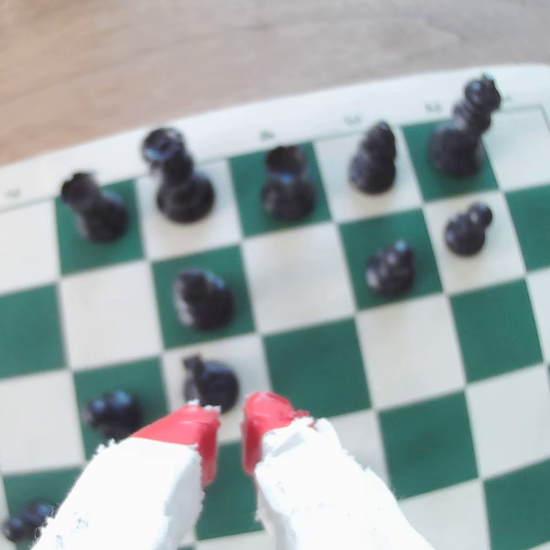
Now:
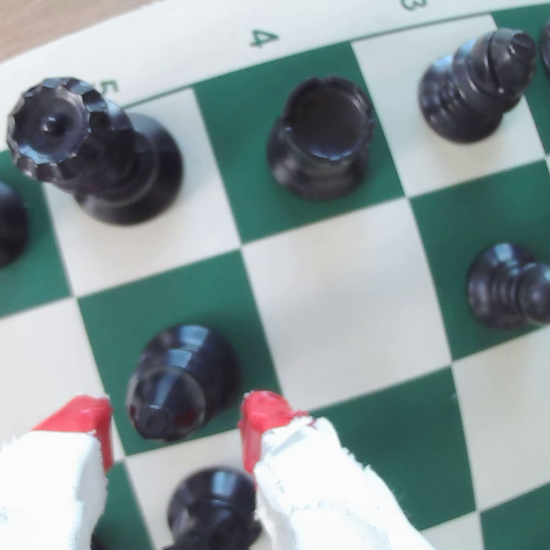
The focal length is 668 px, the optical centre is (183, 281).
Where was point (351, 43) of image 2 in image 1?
[314, 142]
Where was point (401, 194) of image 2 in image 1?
[331, 220]
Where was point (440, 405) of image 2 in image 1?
[348, 340]
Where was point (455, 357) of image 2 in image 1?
[358, 310]
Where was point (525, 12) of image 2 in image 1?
[423, 126]
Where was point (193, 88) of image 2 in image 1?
[226, 160]
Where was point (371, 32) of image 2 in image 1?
[325, 136]
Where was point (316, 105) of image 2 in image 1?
[280, 158]
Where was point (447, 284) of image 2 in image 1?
[355, 270]
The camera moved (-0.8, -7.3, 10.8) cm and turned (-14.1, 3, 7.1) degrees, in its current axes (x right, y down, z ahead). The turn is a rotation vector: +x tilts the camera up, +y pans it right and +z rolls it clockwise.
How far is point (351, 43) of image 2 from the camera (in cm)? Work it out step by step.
In image 1: (314, 142)
Lens distortion: too large to triangulate
Depth ≈ 13.4 cm
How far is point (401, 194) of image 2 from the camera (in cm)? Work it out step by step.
In image 1: (331, 220)
Lens distortion: too large to triangulate
Depth ≈ 13.4 cm
